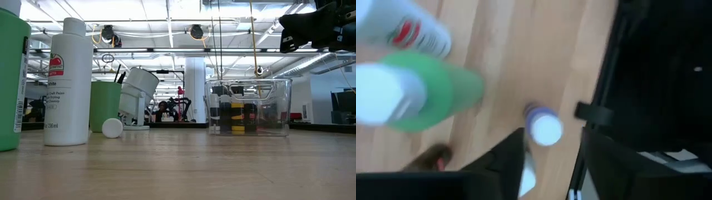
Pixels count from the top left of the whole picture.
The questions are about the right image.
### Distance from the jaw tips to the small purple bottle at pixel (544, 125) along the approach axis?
About 43 mm.

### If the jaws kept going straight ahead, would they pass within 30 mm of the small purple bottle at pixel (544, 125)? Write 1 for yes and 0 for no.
1

